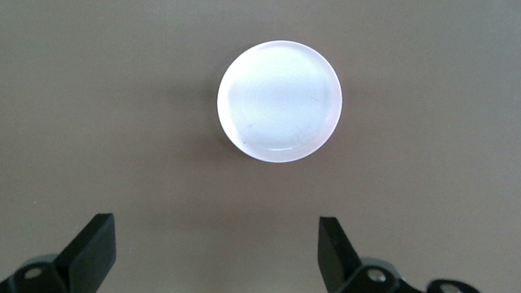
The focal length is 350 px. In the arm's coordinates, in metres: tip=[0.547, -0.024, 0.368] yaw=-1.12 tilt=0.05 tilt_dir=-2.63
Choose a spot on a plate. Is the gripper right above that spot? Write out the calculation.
Plate: pixel (279, 100)
Spot straight below the gripper: (232, 96)
Error right in the image ≈ 0.072 m
Error up in the image ≈ -0.008 m
Image right, in the arm's axes = (cos(yaw), sin(yaw)) = (cos(-1.12), sin(-1.12)) = (0.436, -0.900)
Image up, in the arm's axes = (-sin(yaw), cos(yaw)) = (0.900, 0.436)
Move = error right × image right + error up × image up = 0.072 × (0.436, -0.900) + (-0.008) × (0.900, 0.436) = (0.024, -0.068) m
New position = tip + move = (0.547, -0.024) + (0.024, -0.068) = (0.571, -0.092) m
Distance to move = √(0.024² + (-0.068)²) = 0.072 m
Lined up (within 0.02 m)? 0.072 ≥ 0.02, so no
